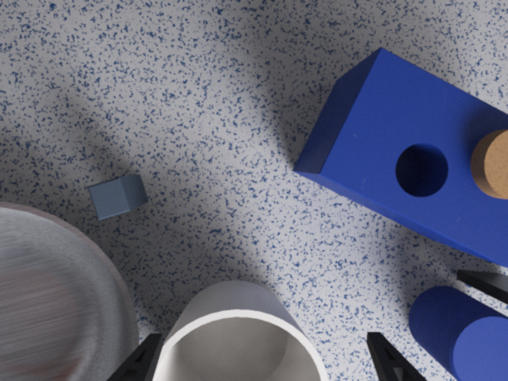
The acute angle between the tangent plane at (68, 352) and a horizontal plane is 4°.
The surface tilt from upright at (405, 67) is 90°.
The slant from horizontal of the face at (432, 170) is 90°.
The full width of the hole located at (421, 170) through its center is 24mm.
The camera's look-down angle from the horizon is 85°.
